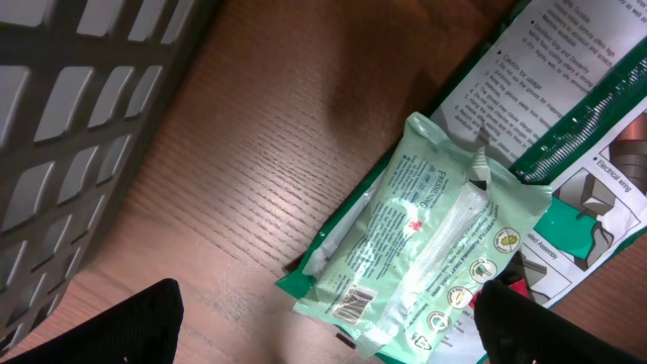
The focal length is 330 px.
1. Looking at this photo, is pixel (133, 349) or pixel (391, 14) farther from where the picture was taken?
pixel (391, 14)
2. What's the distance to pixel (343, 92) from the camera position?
18.4 centimetres
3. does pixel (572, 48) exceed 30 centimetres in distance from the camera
no
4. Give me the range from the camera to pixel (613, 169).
16.1 centimetres
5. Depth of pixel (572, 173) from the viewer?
16.5 centimetres
